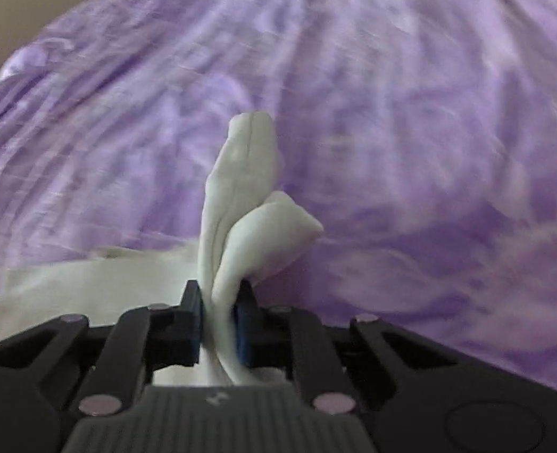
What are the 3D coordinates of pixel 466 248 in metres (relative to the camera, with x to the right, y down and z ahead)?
(0.134, 0.017, 0.256)

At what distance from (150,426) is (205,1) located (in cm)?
72.2

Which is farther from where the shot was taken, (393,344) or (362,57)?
(362,57)

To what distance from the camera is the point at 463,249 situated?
0.842 ft

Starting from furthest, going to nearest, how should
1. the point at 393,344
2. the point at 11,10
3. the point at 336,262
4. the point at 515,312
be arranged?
the point at 11,10, the point at 336,262, the point at 515,312, the point at 393,344

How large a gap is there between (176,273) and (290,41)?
1.065ft

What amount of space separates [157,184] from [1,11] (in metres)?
1.884

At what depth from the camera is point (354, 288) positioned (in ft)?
0.892

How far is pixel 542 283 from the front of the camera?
22.1 centimetres

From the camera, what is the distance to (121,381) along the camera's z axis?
2.40 inches

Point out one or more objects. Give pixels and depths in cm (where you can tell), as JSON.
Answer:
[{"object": "bed cover", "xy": [436, 103], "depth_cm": 32.1}, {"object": "garment", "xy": [239, 221]}]

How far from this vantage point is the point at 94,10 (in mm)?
804

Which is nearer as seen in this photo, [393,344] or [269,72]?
[393,344]

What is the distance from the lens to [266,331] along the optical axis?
9.1 cm

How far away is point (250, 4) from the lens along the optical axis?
549 mm

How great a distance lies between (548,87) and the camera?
0.920ft

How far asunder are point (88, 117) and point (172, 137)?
0.669 feet

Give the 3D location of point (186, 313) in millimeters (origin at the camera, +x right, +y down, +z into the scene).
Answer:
(-23, 22, 97)
